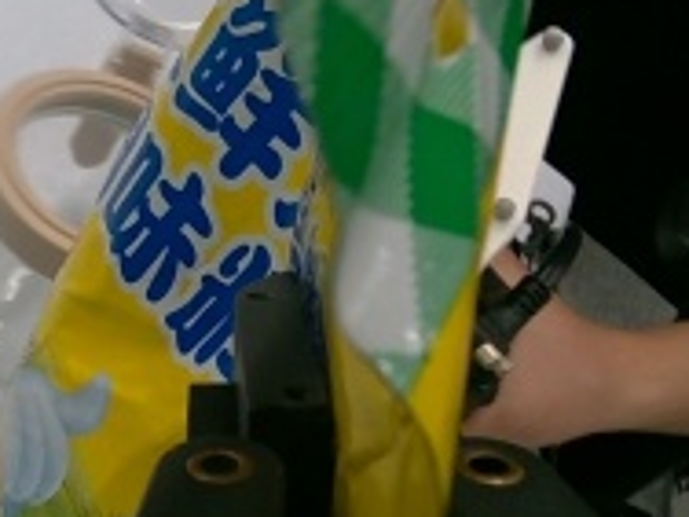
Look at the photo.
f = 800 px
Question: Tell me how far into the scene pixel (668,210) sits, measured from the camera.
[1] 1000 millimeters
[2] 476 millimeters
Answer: [2] 476 millimeters

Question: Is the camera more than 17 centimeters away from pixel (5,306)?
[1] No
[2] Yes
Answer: [2] Yes

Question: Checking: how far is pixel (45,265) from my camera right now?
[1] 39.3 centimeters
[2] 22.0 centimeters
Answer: [2] 22.0 centimeters

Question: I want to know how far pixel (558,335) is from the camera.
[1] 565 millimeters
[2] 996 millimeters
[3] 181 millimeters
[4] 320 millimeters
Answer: [4] 320 millimeters

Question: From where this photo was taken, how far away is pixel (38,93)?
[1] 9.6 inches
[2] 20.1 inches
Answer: [1] 9.6 inches

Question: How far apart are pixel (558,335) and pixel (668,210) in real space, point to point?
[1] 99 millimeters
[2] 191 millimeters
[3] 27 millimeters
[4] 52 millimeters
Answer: [2] 191 millimeters

